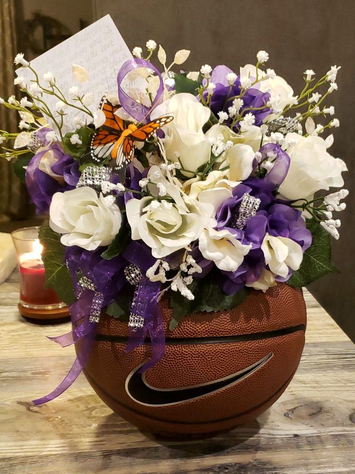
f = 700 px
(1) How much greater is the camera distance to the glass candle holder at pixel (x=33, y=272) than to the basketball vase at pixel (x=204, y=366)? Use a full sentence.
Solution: Compared with the basketball vase at pixel (x=204, y=366), the glass candle holder at pixel (x=33, y=272) is farther from the lens by 13.2 in.
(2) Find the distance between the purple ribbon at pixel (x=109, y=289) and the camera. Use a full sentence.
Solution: In camera coordinates, the purple ribbon at pixel (x=109, y=289) has a depth of 26.2 in.
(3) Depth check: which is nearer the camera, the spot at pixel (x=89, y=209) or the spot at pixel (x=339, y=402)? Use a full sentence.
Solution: Between the spot at pixel (x=339, y=402) and the spot at pixel (x=89, y=209), the nearer to the camera turns out to be the spot at pixel (x=89, y=209).
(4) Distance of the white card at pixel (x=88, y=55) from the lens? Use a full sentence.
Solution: Along the camera's viewing axis, the white card at pixel (x=88, y=55) is 28.1 in out.
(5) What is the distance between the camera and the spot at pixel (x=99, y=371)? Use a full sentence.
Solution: The spot at pixel (x=99, y=371) lies at roughly 27.6 in from the camera.
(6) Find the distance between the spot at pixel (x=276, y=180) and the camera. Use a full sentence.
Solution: The camera is separated from the spot at pixel (x=276, y=180) by 25.5 in.
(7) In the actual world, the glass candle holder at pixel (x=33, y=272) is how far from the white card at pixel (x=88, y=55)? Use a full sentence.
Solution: distance from the glass candle holder at pixel (x=33, y=272) to the white card at pixel (x=88, y=55) is roughly 15.3 in
